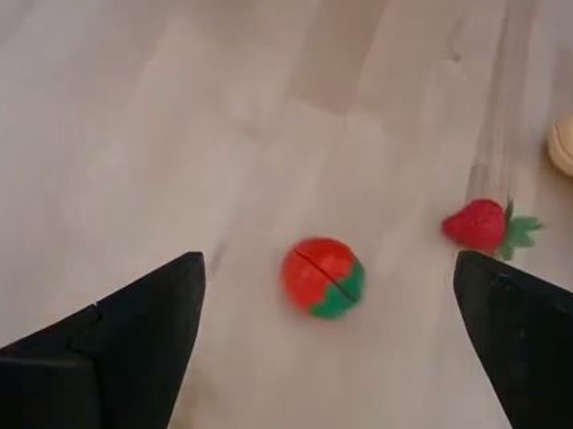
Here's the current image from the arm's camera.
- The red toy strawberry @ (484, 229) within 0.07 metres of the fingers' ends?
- no
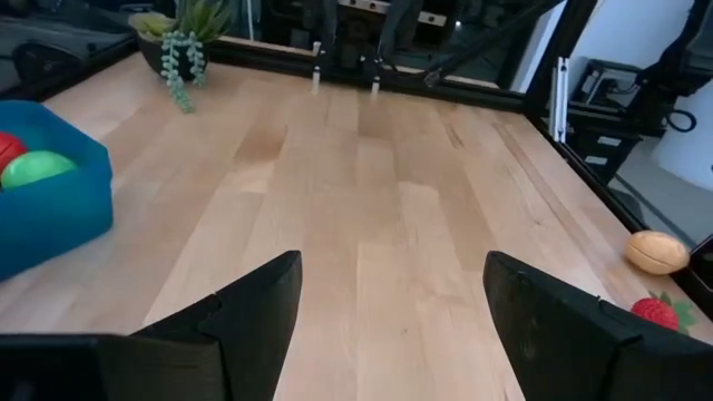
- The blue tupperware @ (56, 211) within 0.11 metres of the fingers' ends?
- no
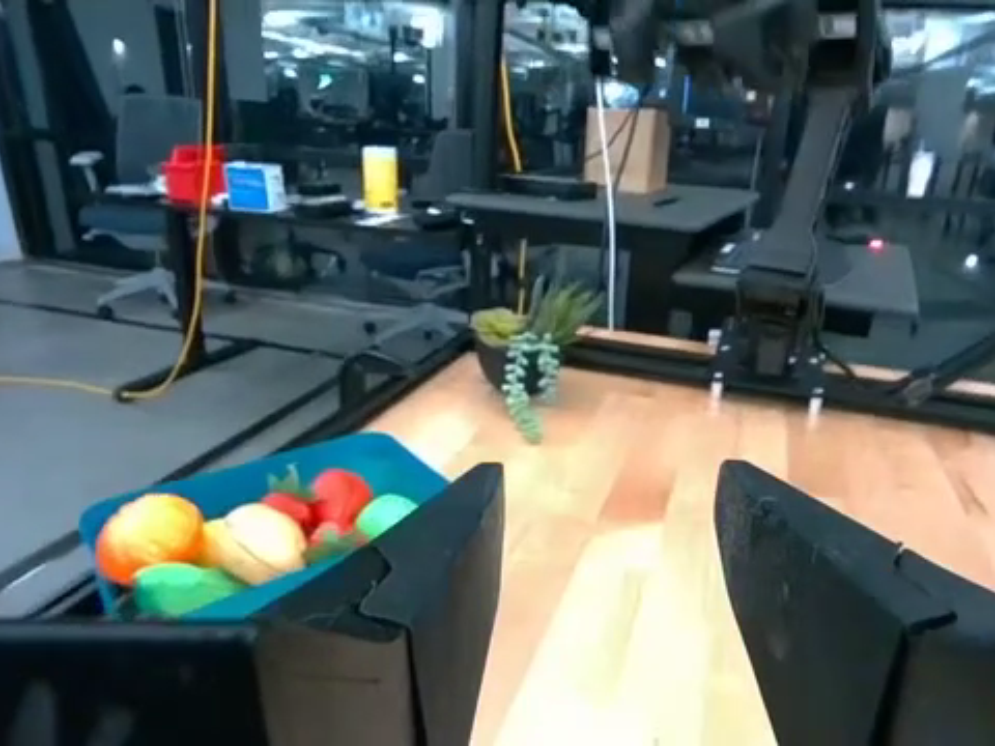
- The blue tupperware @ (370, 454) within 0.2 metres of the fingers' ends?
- no
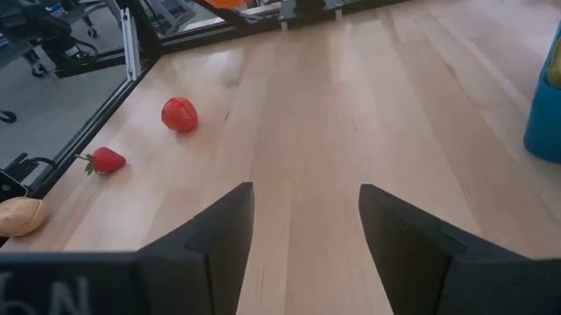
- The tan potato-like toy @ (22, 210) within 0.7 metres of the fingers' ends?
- yes
